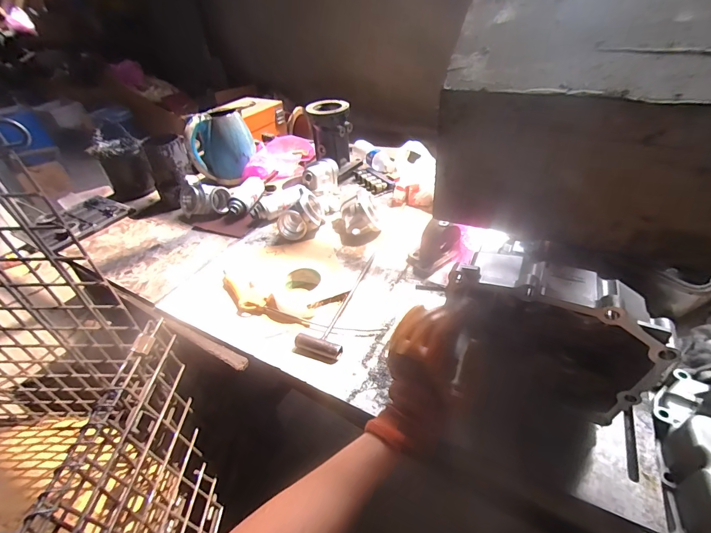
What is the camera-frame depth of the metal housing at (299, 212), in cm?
90.3
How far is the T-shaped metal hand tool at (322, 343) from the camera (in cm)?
71.1
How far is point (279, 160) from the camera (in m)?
1.149
